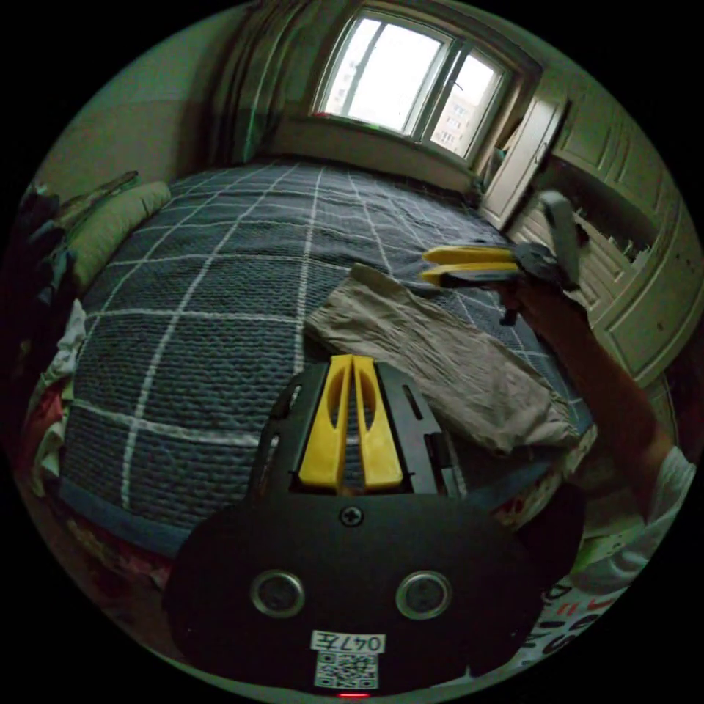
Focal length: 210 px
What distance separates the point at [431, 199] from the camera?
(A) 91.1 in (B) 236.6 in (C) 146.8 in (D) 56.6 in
D
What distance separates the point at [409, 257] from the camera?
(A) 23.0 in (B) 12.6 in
A
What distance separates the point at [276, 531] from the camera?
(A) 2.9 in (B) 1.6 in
B
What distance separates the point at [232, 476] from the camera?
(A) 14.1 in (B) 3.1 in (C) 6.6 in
C
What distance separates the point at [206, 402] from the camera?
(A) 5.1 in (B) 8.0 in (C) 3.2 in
B
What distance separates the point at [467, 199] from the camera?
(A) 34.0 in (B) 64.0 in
B
